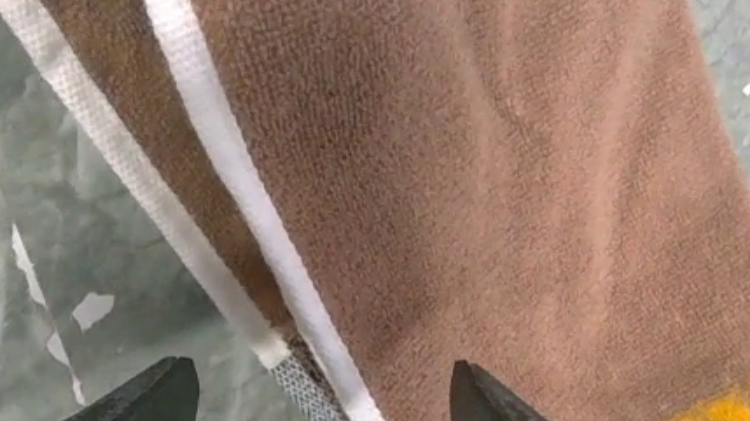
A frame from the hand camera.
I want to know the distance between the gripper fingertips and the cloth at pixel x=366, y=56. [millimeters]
63 millimeters from the fingertips.

